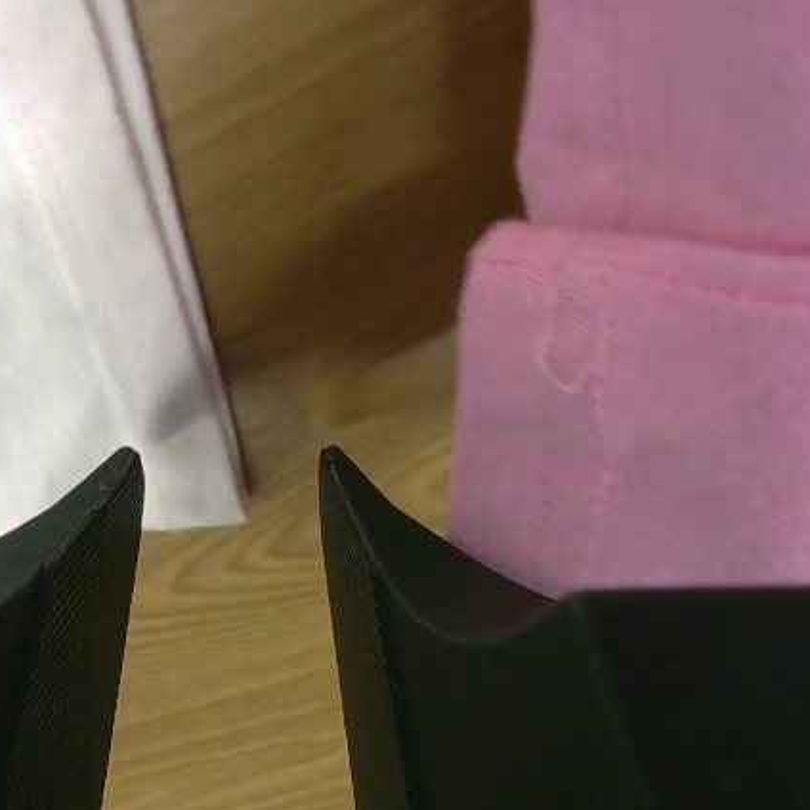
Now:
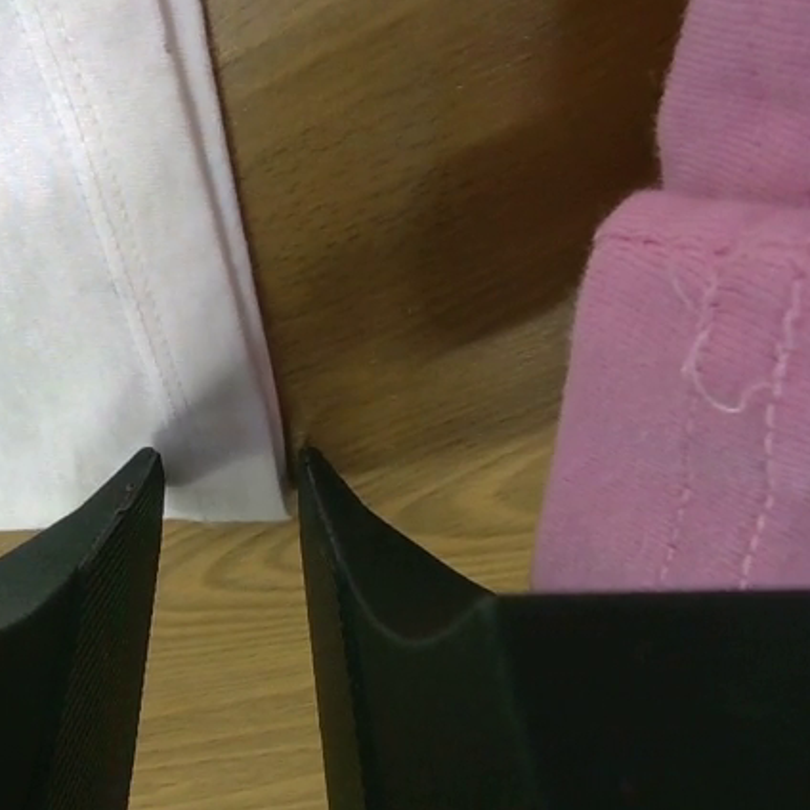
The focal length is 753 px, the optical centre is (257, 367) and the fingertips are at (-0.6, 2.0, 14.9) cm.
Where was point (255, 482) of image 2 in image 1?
[212, 490]
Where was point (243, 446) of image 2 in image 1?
[200, 457]
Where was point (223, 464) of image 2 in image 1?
[182, 475]
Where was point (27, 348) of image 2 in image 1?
out of view
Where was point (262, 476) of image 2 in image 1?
[219, 484]
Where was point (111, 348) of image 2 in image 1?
[76, 375]
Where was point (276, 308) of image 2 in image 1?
[223, 331]
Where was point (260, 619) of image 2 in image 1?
[225, 621]
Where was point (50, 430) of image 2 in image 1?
[23, 454]
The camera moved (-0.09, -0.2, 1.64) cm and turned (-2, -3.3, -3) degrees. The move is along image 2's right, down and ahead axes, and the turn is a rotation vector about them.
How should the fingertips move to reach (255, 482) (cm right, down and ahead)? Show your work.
In image 1: (212, 490)
Lens distortion: small
Without the rotation = (212, 490) rotated by (2, 3.3, 3) degrees = (250, 462)
Shift in y = 462 - 482 = -20 px
Pixels from centre = 462 - 367 = 95 px
Depth = (focal length * move down - pixels from centre * move ahead) / shift = (753 * (-0.2) - 95 * 1.64) / (-20) = (-150.6 - 155.8) / (-20) = -306.4 / (-20) = 15.3 cm
Right of the camera = (x - centre x) * depth / focal length = (255 - 257) * 15.3 / 753 = 0.0 cm
Down from the camera = (y - centre y) * depth / focal length = (482 - 367) * 15.3 / 753 = 2.3 cm
From the fingertips = (right, down, depth) - fingertips = (0.0, 2.3, 15.3) - (-0.6, 2.0, 14.9) = (0.6, 0.3, 0.4) cm
If I closed now, would that point be between the fingertips? yes
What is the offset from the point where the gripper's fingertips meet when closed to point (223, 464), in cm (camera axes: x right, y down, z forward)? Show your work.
In image 1: (182, 475)
Lens distortion: small
Without the rotation = (182, 475) rotated by (2, 3.3, 3) degrees = (221, 445)
Shift in y = 445 - 464 = -19 px
Pixels from centre = 445 - 367 = 78 px
Depth = (focal length * move down - pixels from centre * move ahead) / shift = (753 * (-0.2) - 78 * 1.64) / (-19) = (-150.6 - 127.92) / (-19) = -278.52 / (-19) = 14.7 cm
Right of the camera = (x - centre x) * depth / focal length = (223 - 257) * 14.7 / 753 = -0.7 cm
Down from the camera = (y - centre y) * depth / focal length = (464 - 367) * 14.7 / 753 = 1.9 cm
From the fingertips = (right, down, depth) - fingertips = (-0.7, 1.9, 14.7) - (-0.6, 2.0, 14.9) = (-0.1, -0.1, -0.2) cm
If I closed now, would that point be between the fingertips? yes
